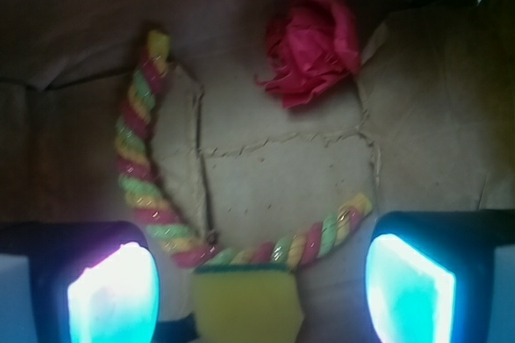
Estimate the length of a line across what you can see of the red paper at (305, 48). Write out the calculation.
True size ≈ 4.6 cm
Edges: (273, 69), (354, 18)
Size in the image = √((354 − 273)² + (69 − 18)²) = 96 px
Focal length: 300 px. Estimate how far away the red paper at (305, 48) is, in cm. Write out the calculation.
Depth = focal length × true size / size in the image = 300 × 4.6 / 96 = 14.4 cm
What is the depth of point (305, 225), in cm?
17.8
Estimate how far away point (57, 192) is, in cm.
18.6
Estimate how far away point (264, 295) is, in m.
0.131
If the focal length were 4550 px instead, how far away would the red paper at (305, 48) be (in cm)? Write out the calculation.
Depth = focal length × true size / size in the image = 4550 × 4.6 / 96 = 218.0 cm
